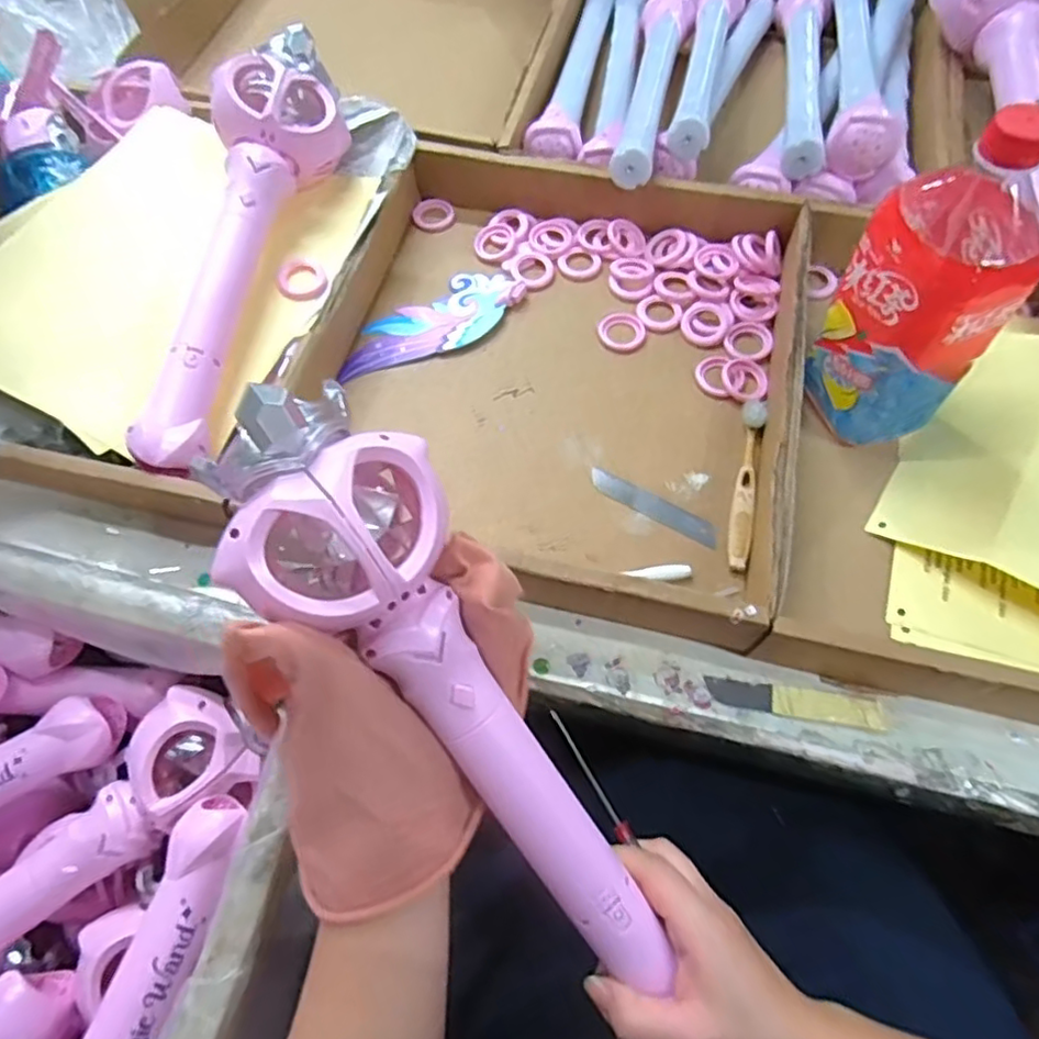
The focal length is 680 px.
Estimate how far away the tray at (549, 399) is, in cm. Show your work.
Endpoints: (583, 175), (583, 614)
Real size: about 33.5 cm
Apparent size = 614 - 175 = 439 px
Distance = focal length * real size / apparent size = 680 * 33.5 / 439 = 51.9 cm
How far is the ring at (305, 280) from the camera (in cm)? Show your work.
Endpoints: (276, 280), (328, 280)
Real size: about 4.2 cm
Apparent size = 328 - 276 = 52 px
Distance = focal length * real size / apparent size = 680 * 4.2 / 52 = 54.9 cm
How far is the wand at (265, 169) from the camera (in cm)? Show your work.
Endpoints: (291, 30), (184, 475)
Real size: about 34.1 cm
Apparent size = sqrt((291 - 184)^2 + (475 - 30)^2) = 458 px
Distance = focal length * real size / apparent size = 680 * 34.1 / 458 = 50.6 cm
